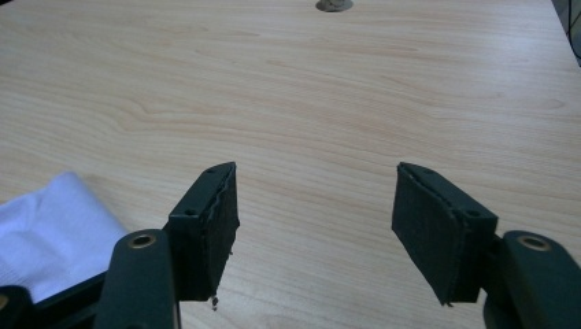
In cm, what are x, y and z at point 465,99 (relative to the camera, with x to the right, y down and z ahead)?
(14.2, -5.3, 24.0)

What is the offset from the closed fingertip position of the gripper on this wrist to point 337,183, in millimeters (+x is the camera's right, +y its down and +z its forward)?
(22, 6, 83)

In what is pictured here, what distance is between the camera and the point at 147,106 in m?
0.271

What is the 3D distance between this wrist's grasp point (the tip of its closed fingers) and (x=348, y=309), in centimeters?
7.4

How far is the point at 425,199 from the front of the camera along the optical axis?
82 mm

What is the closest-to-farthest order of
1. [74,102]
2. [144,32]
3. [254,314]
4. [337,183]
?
[254,314] < [337,183] < [74,102] < [144,32]

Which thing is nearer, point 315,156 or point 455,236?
point 455,236

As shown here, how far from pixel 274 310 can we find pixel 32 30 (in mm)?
515

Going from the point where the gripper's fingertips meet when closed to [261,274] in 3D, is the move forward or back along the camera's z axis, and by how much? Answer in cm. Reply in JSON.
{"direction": "forward", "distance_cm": 4.7}

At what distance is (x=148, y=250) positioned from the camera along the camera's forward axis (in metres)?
0.064

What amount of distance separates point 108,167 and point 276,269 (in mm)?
153

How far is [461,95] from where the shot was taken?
0.801ft

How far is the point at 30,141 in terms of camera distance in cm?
25.2

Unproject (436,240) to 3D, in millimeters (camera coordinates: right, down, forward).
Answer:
(38, 20, 77)

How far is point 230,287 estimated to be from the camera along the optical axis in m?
0.156

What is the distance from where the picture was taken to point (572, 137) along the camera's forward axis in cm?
20.4

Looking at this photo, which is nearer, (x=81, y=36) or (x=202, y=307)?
(x=202, y=307)

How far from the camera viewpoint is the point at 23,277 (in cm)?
16.7

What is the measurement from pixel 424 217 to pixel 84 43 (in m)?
0.452

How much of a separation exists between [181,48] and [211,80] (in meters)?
0.087

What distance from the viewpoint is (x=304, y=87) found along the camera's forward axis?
27.0cm

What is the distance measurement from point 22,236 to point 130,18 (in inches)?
13.59

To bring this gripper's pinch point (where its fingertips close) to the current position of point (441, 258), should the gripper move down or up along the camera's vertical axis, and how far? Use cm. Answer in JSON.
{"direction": "down", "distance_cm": 1.7}

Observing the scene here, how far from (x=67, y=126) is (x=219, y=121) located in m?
0.139

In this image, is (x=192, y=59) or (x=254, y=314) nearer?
(x=254, y=314)

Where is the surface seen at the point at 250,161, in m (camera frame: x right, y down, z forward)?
(-0.029, -0.002, 0.215)

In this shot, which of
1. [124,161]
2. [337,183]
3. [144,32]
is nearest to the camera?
[337,183]
